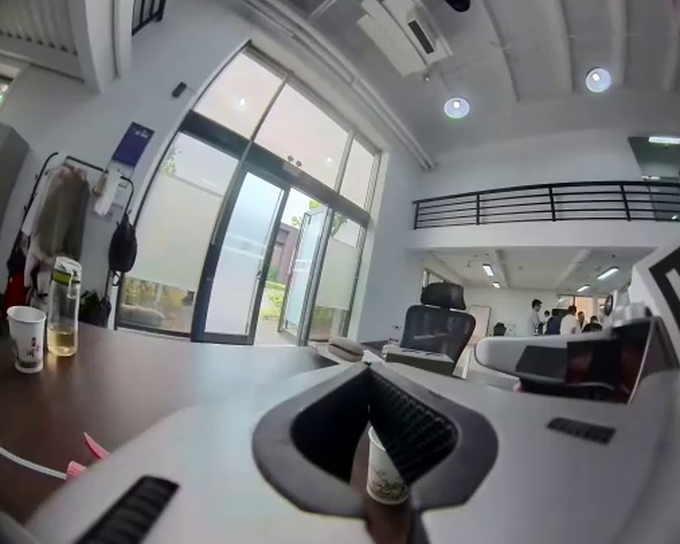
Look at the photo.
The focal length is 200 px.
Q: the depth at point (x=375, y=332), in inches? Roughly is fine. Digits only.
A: 155
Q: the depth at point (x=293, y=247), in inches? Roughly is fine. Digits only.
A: 134
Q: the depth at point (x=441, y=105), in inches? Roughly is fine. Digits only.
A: 135
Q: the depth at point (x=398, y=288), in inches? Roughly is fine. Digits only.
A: 172
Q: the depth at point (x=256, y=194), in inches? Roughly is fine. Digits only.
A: 103
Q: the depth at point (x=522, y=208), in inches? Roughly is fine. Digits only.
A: 112
